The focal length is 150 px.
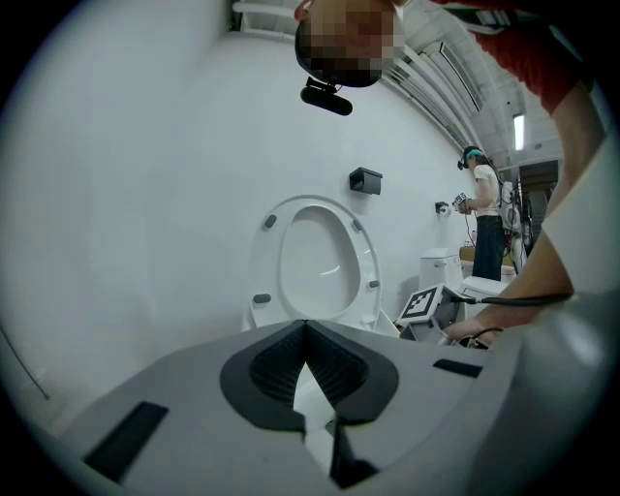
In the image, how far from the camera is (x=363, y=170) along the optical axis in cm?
69.4

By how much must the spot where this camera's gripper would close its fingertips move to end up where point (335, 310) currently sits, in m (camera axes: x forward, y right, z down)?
(0.261, 0.064, 0.113)

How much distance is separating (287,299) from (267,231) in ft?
0.562

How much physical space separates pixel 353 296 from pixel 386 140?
3.997ft

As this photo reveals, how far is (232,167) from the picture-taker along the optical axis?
56.9 centimetres

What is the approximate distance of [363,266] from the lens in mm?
416

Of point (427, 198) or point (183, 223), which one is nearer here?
point (183, 223)

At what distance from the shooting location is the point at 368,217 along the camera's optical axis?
32.99 inches

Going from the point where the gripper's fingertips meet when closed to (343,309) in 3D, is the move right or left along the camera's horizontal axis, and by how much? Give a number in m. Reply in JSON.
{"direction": "right", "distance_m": 0.087}

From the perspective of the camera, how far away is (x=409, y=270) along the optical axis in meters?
0.996

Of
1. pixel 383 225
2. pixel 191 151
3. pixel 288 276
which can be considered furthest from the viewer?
pixel 383 225

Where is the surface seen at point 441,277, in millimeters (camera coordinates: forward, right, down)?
(684, 785, 174)

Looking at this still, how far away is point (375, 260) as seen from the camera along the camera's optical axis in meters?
0.432

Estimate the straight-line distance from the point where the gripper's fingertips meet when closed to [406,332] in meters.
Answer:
0.152

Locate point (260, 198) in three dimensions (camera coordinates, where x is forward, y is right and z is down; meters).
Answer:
(0.618, -0.217, -0.225)

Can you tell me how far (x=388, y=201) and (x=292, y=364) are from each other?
3.527ft

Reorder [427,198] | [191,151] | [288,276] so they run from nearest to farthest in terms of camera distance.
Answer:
[288,276] < [191,151] < [427,198]

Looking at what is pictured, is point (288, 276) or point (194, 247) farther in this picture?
point (194, 247)

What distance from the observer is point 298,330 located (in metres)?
0.095

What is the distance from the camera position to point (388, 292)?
911 mm

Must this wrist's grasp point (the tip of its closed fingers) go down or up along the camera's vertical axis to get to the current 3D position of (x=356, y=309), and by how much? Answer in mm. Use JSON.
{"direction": "down", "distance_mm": 120}

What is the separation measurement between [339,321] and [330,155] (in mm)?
818

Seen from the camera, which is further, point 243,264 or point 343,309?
point 243,264

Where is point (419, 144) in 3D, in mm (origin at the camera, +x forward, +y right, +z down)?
(1129, 1174, -1094)

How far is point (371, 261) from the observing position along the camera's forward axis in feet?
1.413

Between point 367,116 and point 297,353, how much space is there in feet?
4.659

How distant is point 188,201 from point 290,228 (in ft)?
1.636
